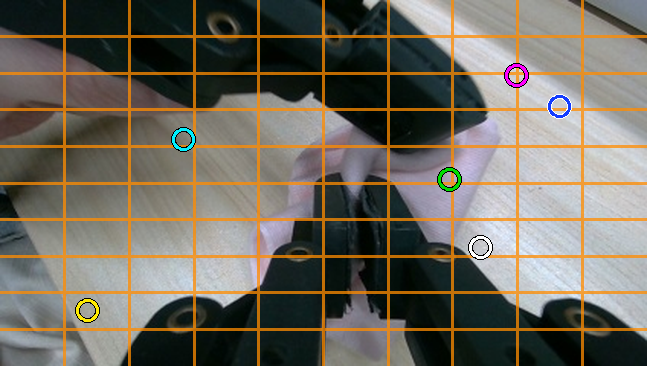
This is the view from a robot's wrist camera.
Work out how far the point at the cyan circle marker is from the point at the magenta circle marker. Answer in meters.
0.150 m

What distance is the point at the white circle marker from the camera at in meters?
0.119 m

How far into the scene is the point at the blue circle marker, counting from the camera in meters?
0.136 m

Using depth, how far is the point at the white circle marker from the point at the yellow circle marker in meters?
0.150 m

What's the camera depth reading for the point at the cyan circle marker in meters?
0.150 m

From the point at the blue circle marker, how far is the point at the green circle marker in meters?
0.082 m

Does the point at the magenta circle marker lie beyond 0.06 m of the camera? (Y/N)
Y

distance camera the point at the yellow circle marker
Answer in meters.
0.126 m

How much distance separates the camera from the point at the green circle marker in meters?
0.094 m

